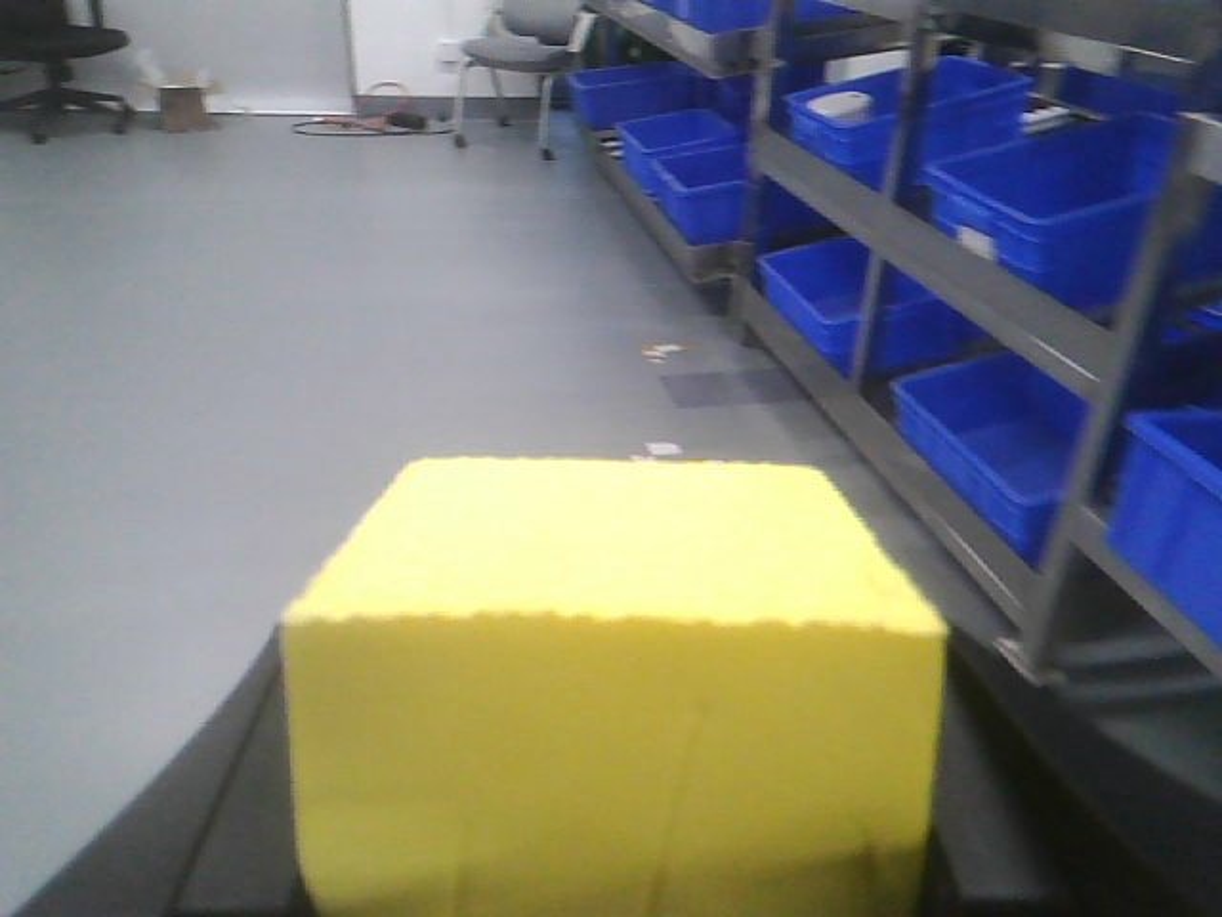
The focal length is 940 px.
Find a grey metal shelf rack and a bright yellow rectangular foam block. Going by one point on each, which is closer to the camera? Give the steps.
Grey metal shelf rack: pixel (948, 260), depth ≈ 161.2 cm
Bright yellow rectangular foam block: pixel (611, 669), depth ≈ 7.4 cm
Depths: 7.4 < 161.2
Closer: bright yellow rectangular foam block
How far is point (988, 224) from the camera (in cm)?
152.7
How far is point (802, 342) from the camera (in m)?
2.192
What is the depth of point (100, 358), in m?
2.429
